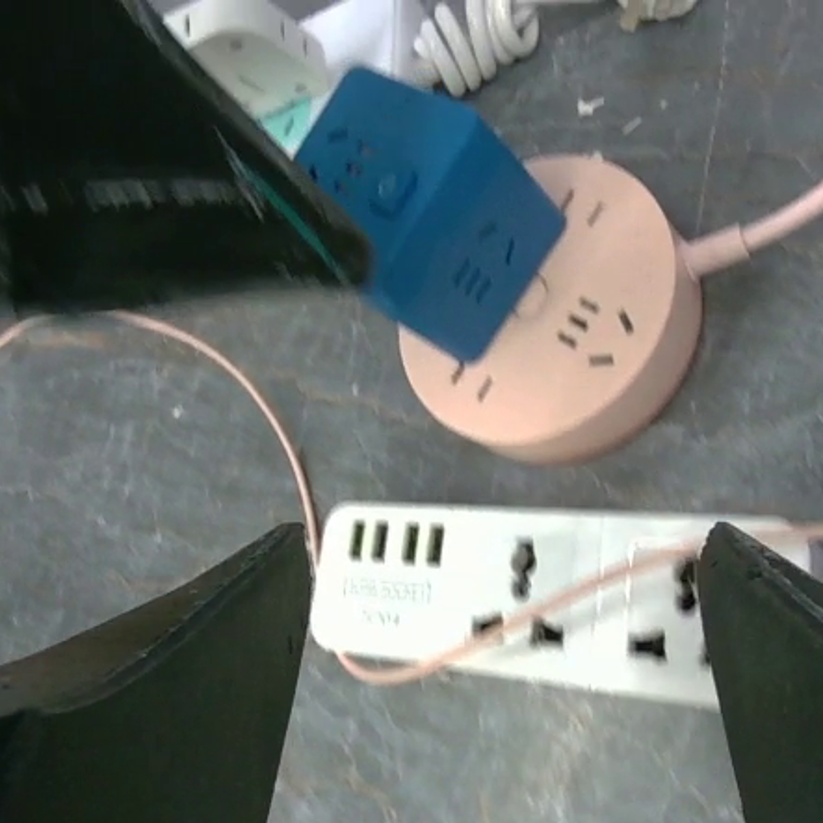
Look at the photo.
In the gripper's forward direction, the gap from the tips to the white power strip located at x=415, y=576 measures 1.9 inches.
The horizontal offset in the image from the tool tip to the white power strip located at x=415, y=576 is 1.1 inches left.
